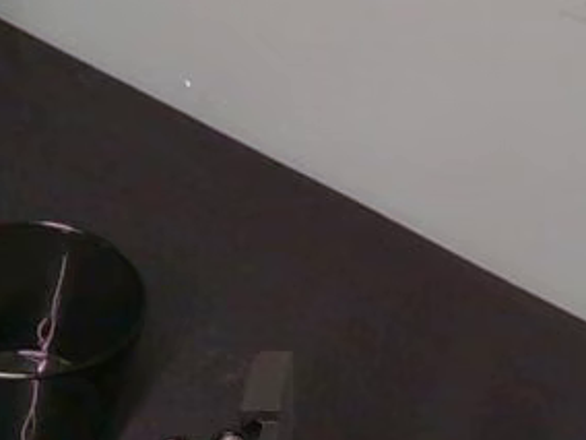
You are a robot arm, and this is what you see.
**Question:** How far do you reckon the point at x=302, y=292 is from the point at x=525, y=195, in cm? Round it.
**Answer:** 12 centimeters.

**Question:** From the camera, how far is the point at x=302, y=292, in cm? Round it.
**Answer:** 38 centimeters.

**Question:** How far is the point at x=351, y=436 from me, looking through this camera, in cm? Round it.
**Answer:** 32 centimeters.

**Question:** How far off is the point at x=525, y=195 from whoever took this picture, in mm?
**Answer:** 402 millimeters.

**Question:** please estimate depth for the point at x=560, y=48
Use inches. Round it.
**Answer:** 14 inches.

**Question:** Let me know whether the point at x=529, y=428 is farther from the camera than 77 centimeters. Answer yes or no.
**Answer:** No.

